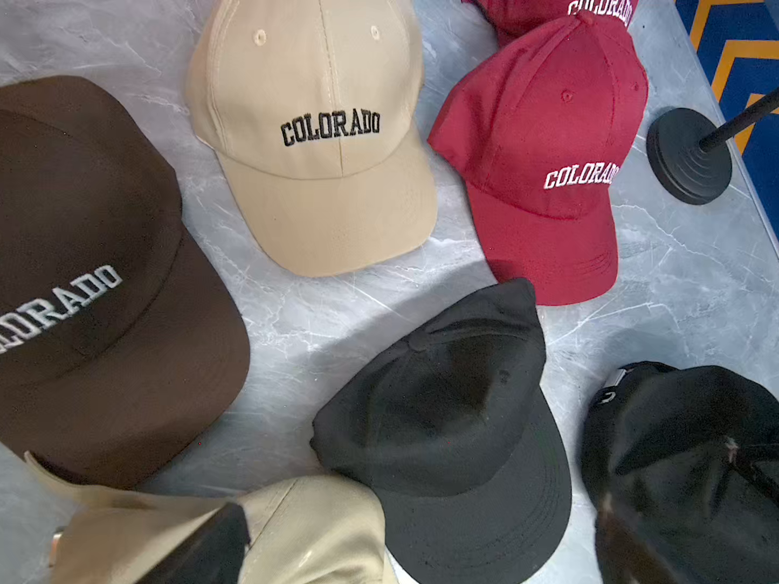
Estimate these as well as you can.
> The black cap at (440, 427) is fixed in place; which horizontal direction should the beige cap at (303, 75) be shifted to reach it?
right
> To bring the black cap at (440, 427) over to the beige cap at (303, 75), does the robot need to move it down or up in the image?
up
